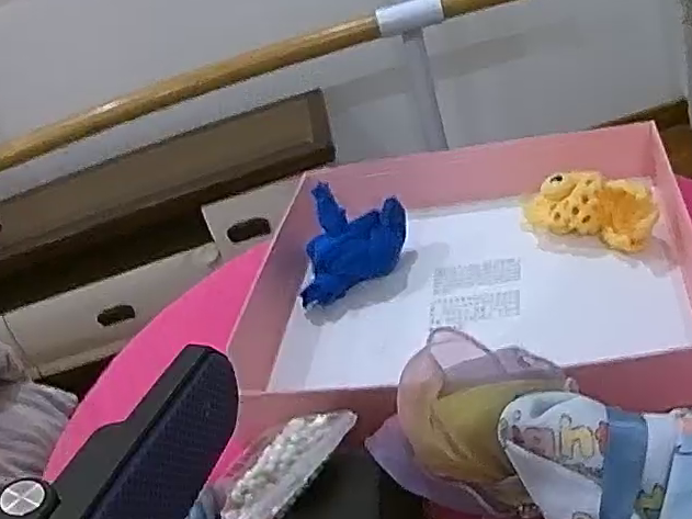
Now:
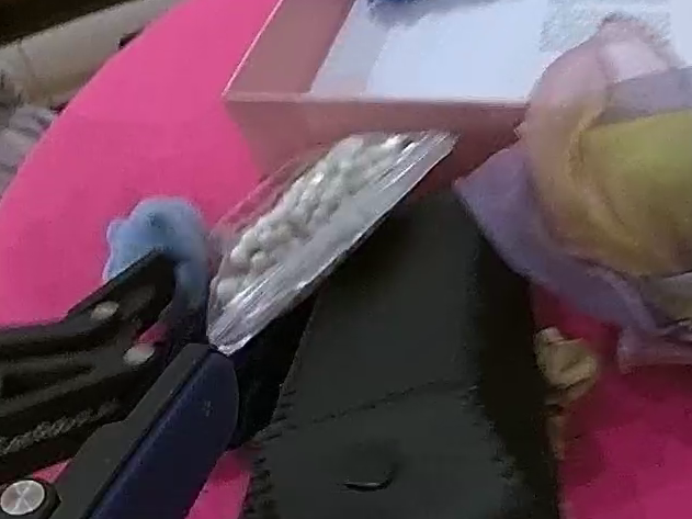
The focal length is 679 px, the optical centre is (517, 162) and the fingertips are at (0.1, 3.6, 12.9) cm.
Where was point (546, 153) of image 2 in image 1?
[409, 417]
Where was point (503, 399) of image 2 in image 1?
out of view
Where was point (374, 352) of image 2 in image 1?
out of view
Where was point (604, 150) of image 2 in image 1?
[444, 412]
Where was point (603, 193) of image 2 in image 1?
[448, 438]
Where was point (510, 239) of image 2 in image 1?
[401, 472]
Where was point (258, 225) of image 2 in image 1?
[245, 477]
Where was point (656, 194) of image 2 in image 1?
[475, 435]
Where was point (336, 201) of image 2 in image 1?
[291, 459]
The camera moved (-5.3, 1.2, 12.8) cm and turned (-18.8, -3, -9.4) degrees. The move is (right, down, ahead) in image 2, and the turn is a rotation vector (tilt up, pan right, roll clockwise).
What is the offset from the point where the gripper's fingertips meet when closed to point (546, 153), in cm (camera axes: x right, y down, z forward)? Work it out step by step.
Same point in image 1: (409, 417)
Lens distortion: too large to triangulate
Depth ~ 19.3 cm
Right of the camera = (x - centre x) * depth / focal length = (546 - 517) * 19.3 / 679 = 0.8 cm
Down from the camera = (y - centre y) * depth / focal length = (153 - 162) * 19.3 / 679 = -0.3 cm
From the fingertips = (right, down, depth) - fingertips = (0.8, -0.3, 19.3) - (0.1, 3.6, 12.9) = (0.7, -3.9, 6.4) cm
Would the fingertips close on that exact spot? no
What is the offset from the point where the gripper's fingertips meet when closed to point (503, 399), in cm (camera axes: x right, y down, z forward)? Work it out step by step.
Same point in image 1: out of view, so can't triangulate
Depth ~ 15.6 cm
Right of the camera ~ -0.3 cm
Down from the camera ~ 5.7 cm
From the fingertips = (right, down, depth) - fingertips = (-0.3, 5.7, 15.6) - (0.1, 3.6, 12.9) = (-0.4, 2.1, 2.7) cm
Would the fingertips close on that exact spot? no
